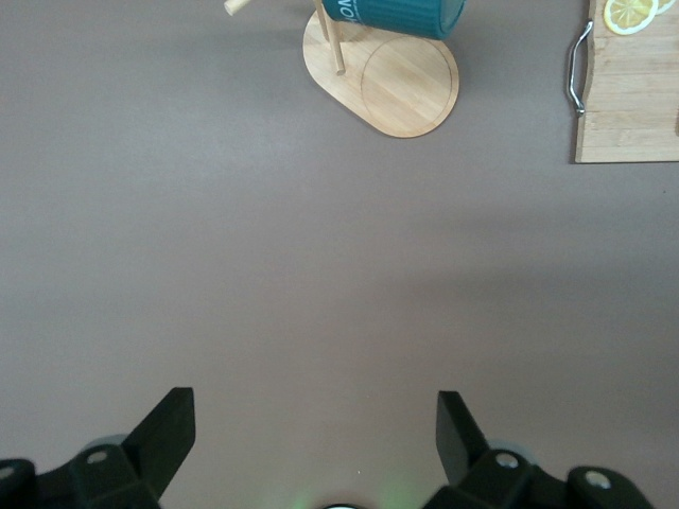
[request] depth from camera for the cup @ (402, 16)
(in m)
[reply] 0.298 meters
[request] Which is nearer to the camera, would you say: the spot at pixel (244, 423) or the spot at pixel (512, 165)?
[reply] the spot at pixel (512, 165)
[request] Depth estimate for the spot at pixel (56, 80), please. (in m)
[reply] 0.567 meters
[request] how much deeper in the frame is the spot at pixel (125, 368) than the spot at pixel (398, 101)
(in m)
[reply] 0.104 meters
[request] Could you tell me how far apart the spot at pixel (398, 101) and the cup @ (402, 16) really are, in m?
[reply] 0.254 meters
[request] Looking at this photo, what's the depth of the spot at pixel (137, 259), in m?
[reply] 0.615 meters
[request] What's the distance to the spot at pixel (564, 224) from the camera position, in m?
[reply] 0.581 meters
